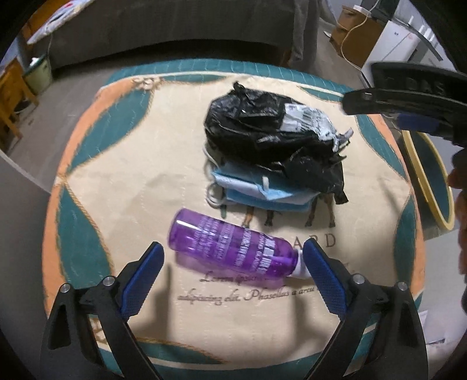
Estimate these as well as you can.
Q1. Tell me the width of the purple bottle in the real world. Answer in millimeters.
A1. 29 mm

